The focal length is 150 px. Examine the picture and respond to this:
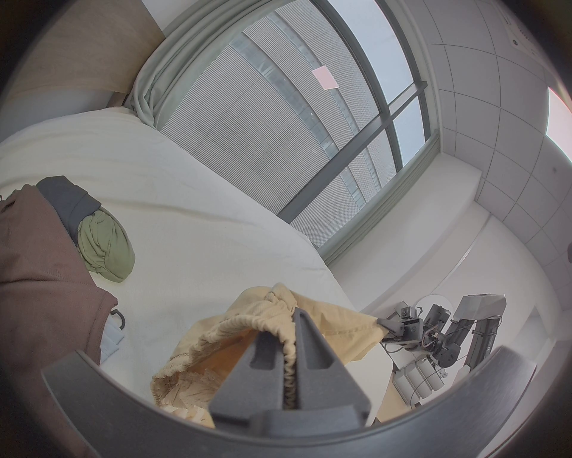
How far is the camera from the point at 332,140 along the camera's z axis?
133.4 centimetres

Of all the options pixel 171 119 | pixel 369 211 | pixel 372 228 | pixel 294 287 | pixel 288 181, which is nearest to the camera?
pixel 294 287

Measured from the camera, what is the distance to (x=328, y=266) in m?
2.13

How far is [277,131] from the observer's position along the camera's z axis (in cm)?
111.5

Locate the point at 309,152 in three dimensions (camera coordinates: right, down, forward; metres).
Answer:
(0.220, -0.712, 1.332)

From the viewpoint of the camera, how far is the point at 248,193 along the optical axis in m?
1.36

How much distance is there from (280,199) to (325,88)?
3.608ft

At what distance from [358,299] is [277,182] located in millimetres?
1720

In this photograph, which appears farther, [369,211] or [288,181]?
[369,211]

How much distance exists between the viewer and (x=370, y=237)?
2007 mm

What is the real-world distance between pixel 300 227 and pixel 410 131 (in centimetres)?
198.9

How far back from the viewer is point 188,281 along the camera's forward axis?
29.0 centimetres

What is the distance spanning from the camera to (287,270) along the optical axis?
71.9 centimetres

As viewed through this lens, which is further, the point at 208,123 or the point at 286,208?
the point at 286,208

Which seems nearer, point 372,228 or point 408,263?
point 408,263

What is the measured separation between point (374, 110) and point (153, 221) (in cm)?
201.0

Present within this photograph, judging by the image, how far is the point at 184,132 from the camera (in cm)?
84.0

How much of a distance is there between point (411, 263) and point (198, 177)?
226.1cm

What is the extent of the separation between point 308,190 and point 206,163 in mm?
958

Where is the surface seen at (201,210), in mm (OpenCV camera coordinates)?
(-310, -70, 520)

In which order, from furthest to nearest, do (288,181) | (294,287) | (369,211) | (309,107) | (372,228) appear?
(372,228) → (369,211) → (288,181) → (309,107) → (294,287)

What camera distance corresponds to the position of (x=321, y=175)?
1.46 m

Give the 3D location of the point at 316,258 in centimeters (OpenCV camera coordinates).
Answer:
(26.3, 24.8, 131.8)
